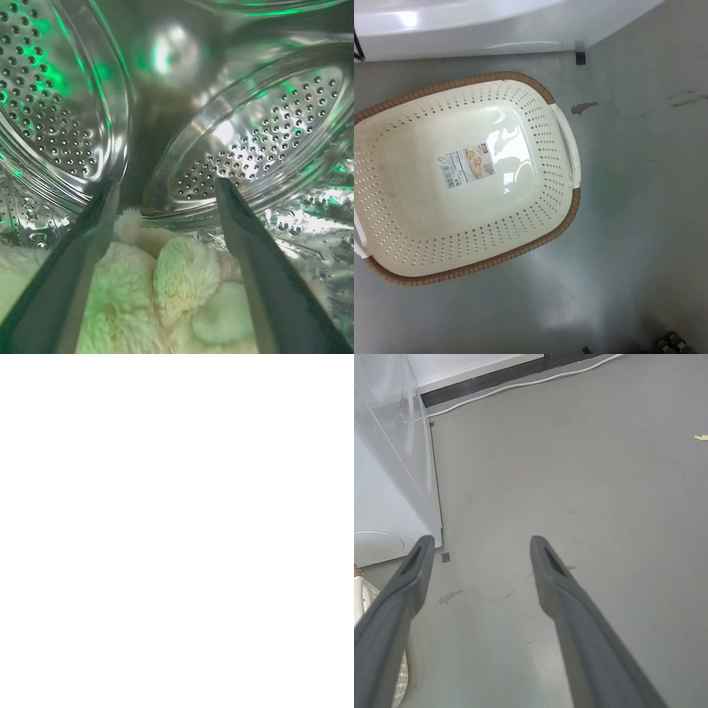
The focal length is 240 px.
What is the distance between the small scrap at (705, 437) and the grey floor at (604, 502), measured point to point in cm? Just the number.
Answer: 28.4
Tell me the distance from the camera to the small scrap at (705, 437). (in cm) Just the number.
Answer: 60.1
camera to the spot at pixel (509, 536) distance pls
(in cm) Just the number.
Answer: 48.5
